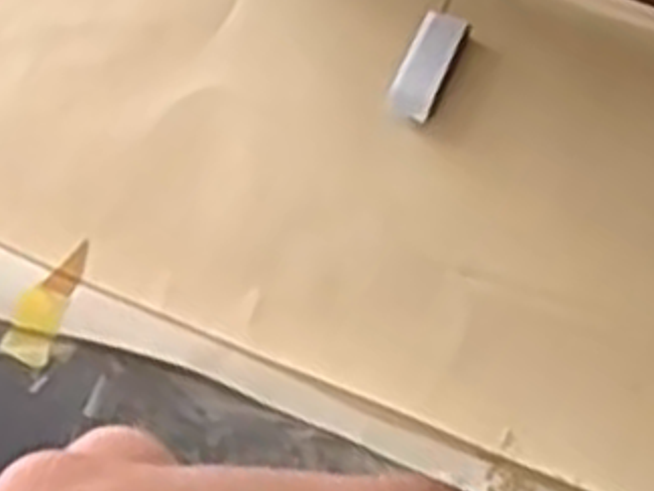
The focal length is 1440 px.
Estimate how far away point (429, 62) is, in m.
0.389
